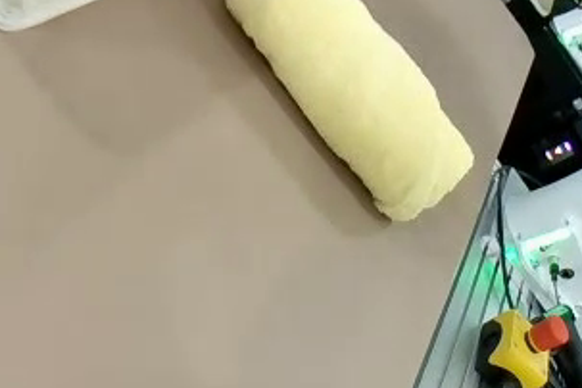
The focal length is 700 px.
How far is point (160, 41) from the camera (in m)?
0.401
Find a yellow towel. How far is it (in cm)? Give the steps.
Position in the image: (360, 89)
Endpoints: (303, 112), (395, 42)
Apparent size = sqrt((395 - 303)^2 + (112 - 42)^2) = 116 px
True size ≈ 8.1 cm
Distance from the camera = focal length * true size / apparent size = 700 * 8.1 / 116 = 48.9 cm
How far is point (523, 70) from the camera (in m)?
0.988
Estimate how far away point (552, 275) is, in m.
1.028
